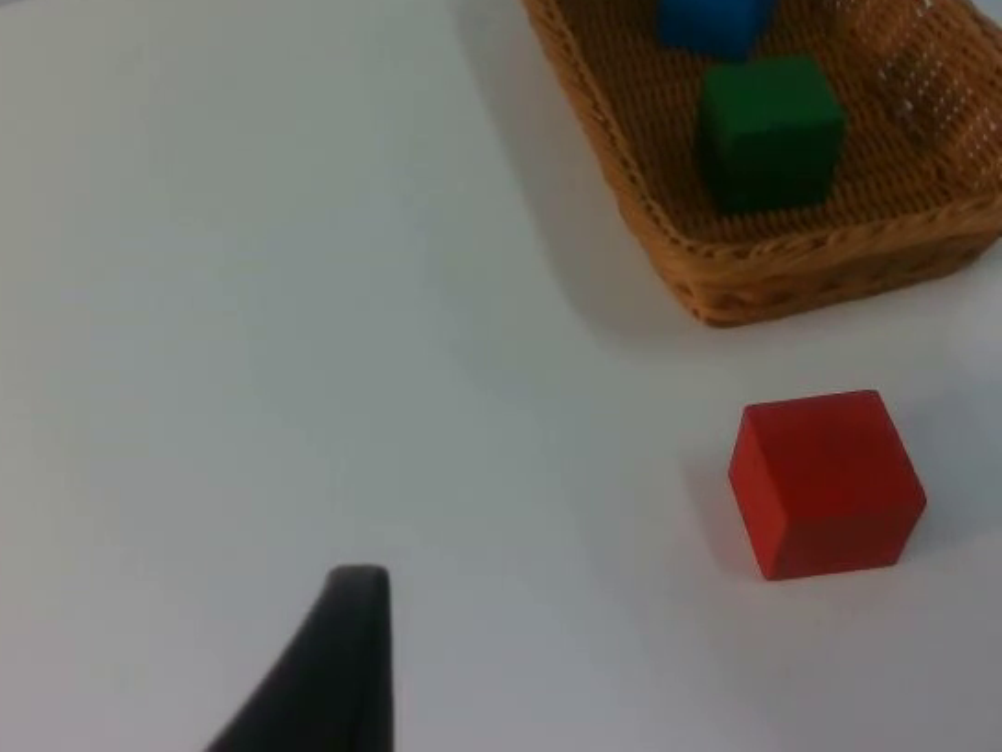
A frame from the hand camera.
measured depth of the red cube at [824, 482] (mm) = 396
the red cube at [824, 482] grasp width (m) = 0.07
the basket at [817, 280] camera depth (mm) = 478
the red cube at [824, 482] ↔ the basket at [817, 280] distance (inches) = 4
